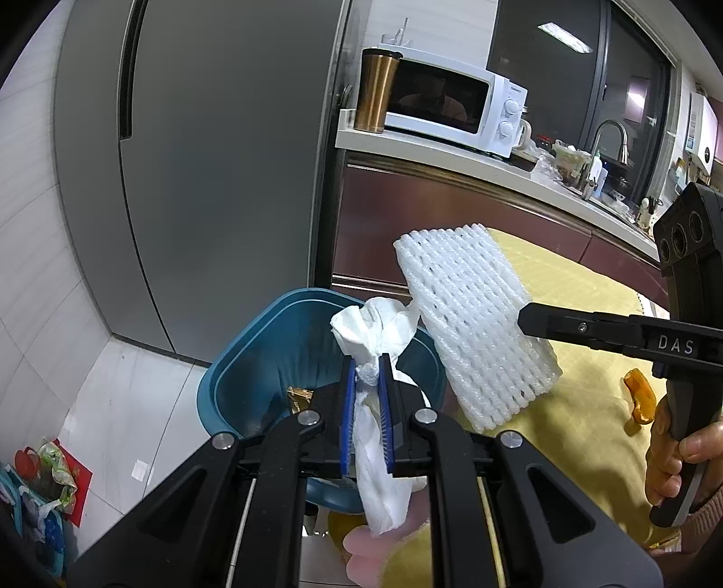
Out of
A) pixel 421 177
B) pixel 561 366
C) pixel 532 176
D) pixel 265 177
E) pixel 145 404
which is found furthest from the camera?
pixel 145 404

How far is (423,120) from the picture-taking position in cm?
64.7

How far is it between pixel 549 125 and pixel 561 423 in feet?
4.737

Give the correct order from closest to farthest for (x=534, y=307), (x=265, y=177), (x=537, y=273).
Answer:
(x=534, y=307), (x=537, y=273), (x=265, y=177)

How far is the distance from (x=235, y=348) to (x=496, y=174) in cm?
61.1

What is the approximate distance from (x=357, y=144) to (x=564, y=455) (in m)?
0.595

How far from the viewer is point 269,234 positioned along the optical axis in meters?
0.561

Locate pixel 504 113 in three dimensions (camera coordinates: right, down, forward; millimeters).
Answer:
(407, -519, 610)

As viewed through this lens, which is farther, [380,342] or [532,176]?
[532,176]

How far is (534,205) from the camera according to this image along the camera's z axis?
1.911 ft

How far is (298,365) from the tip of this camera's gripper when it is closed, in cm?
24.7

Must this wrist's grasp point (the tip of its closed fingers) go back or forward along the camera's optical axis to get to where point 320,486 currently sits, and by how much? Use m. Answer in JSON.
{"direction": "forward", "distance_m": 0.020}

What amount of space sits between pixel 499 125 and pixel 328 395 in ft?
2.782

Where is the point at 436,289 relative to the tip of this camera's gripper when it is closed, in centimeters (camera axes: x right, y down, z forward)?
(3.7, -3.6, 0.8)

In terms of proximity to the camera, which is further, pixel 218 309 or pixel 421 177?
pixel 218 309

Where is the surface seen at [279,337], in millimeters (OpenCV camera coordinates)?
(-95, 50, 299)

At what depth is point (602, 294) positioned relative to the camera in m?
0.335

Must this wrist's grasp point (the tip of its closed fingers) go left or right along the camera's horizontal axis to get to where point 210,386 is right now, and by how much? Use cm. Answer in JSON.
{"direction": "left", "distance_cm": 12.5}

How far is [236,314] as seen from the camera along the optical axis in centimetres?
71.0

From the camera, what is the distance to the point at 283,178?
0.487m

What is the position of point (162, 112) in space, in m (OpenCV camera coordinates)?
(-0.420, -0.375, 0.373)

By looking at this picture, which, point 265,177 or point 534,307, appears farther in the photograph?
point 265,177

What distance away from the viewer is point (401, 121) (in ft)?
2.150

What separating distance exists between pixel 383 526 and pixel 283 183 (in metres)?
0.535

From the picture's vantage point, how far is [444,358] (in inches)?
5.14

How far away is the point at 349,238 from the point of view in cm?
67.3

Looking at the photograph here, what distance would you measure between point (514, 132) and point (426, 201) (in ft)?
1.356
